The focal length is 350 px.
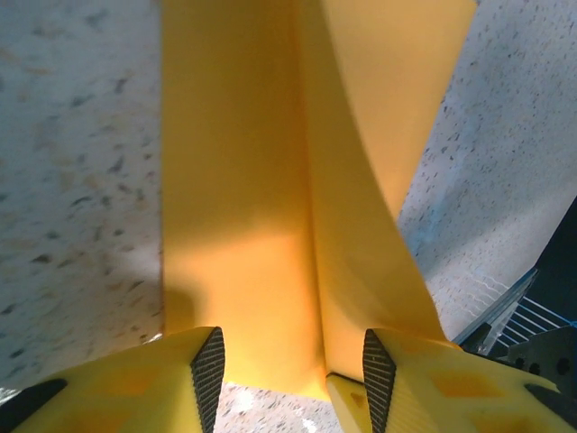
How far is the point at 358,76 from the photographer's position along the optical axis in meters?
0.10

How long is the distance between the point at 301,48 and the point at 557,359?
15.4 centimetres

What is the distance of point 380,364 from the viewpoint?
0.264 ft

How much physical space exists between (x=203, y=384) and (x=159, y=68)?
0.07 meters

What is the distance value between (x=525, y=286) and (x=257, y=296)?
65.2cm

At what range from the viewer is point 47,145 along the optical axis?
0.183ft

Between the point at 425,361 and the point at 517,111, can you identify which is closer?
the point at 425,361

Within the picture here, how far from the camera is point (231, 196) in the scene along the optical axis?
0.09 metres

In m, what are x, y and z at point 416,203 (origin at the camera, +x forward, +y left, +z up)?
(0.156, -0.057, 0.006)

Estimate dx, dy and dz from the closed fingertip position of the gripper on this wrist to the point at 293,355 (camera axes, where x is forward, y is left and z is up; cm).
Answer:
(4.8, -0.1, -2.2)

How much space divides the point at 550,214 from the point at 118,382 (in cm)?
50.6

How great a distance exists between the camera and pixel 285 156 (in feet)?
0.29

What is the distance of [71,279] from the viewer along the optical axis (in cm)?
6.9

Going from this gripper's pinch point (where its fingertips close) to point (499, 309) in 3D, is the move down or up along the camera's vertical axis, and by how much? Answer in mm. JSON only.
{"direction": "down", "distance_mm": 104}

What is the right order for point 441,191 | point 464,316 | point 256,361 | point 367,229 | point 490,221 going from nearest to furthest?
point 367,229 < point 256,361 < point 441,191 < point 490,221 < point 464,316

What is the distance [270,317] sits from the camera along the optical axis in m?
0.12

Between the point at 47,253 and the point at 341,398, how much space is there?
0.399ft

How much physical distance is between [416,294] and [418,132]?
5.9 cm

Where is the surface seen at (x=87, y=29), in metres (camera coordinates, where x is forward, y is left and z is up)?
(0.052, 0.030, 0.028)

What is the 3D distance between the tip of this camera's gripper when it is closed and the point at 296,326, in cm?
3.9

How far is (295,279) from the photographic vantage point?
117 mm

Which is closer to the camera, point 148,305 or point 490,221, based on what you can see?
point 148,305

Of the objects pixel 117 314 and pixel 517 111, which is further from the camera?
pixel 517 111

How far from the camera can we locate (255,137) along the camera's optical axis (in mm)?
81

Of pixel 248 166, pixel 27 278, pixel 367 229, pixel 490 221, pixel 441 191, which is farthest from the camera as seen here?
pixel 490 221

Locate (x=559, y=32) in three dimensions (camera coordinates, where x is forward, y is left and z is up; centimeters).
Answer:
(17.5, -13.6, 9.2)

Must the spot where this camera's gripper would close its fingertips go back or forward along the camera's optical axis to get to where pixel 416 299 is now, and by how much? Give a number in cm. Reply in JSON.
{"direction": "forward", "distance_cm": 1.7}
